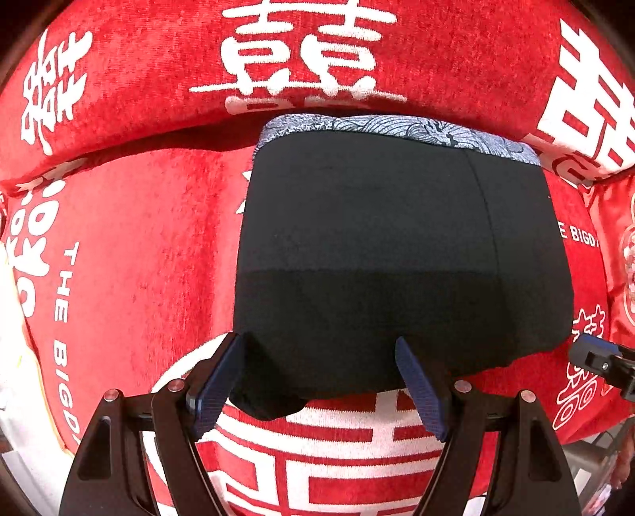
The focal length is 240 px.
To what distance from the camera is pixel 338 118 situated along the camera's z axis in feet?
0.489

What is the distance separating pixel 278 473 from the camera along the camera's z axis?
0.159m

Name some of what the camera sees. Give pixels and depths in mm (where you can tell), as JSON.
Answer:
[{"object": "red cloth", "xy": [131, 258], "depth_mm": 195}, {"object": "backrest", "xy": [318, 48]}]

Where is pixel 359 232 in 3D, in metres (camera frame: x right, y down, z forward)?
(0.021, -0.020, 0.131)

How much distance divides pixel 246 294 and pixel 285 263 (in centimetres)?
2.8

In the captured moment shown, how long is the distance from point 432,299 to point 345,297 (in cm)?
4.8

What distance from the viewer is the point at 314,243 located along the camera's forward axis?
0.130 meters

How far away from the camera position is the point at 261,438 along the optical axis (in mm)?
172

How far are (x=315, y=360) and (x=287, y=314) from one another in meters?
0.027

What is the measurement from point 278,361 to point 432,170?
15.2 centimetres

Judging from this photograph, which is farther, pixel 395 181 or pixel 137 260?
pixel 137 260

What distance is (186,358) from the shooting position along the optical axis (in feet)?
0.628

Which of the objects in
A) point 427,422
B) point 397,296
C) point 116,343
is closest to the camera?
point 427,422

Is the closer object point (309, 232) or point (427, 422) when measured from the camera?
point (427, 422)

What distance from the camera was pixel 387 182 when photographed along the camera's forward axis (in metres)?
0.139

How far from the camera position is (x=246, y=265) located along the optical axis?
0.445ft

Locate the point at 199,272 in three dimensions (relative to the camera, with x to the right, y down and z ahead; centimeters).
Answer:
(-11.5, 0.2, 21.5)

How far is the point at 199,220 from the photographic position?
0.226 m
